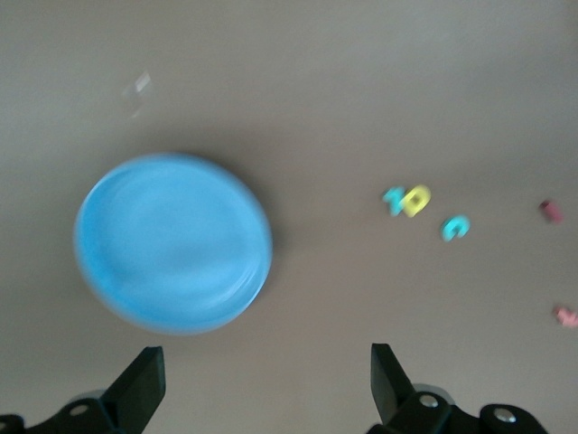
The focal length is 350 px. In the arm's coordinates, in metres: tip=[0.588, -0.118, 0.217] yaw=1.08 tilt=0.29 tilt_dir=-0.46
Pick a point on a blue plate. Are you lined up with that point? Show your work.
Blue plate: at (173, 246)
Where the gripper would land: (279, 202)
Gap right in the picture ≈ -0.116 m
Gap up in the picture ≈ -0.045 m
Picture right, in the arm's axes = (cos(yaw), sin(yaw)) = (cos(1.08), sin(1.08)) = (0.471, 0.882)
Picture up, in the arm's axes = (-sin(yaw), cos(yaw)) = (-0.882, 0.471)
Move = gap right × picture right + gap up × picture up = -0.116 × (0.471, 0.882) + (-0.045) × (-0.882, 0.471) = (-0.015, -0.124) m
New position = tip + move = (0.588, -0.118) + (-0.015, -0.124) = (0.573, -0.242) m
Distance to move = √((-0.015)² + (-0.124)²) = 0.125 m
Lined up (within 0.02 m)? 0.125 ≥ 0.02, so no
